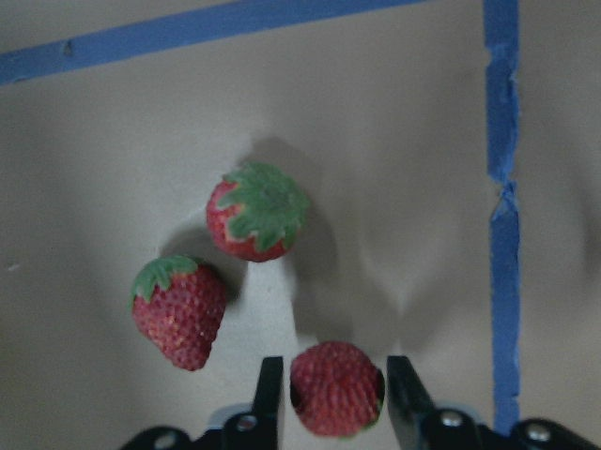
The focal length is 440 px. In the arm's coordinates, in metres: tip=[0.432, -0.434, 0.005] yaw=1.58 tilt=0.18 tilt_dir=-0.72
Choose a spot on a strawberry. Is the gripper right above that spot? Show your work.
Strawberry: at (178, 292)
Spot straight below the gripper: (334, 383)
Offset right in the image ~ -0.050 m
Offset up in the image ~ 0.040 m
Image right, in the arm's axes = (cos(yaw), sin(yaw)) = (cos(1.58), sin(1.58)) = (-0.009, 1.000)
Image up, in the arm's axes = (-sin(yaw), cos(yaw)) = (-1.000, -0.009)
Move = offset right * image right + offset up * image up = -0.050 * (-0.009, 1.000) + 0.040 * (-1.000, -0.009) = (-0.040, -0.050) m
Target = tip + move = (0.432, -0.434) + (-0.040, -0.050) = (0.392, -0.484) m
Length of the move = sqrt((-0.040)**2 + (-0.050)**2) = 0.064 m
Lined up (within 0.02 m)? 0.064 >= 0.02, so no
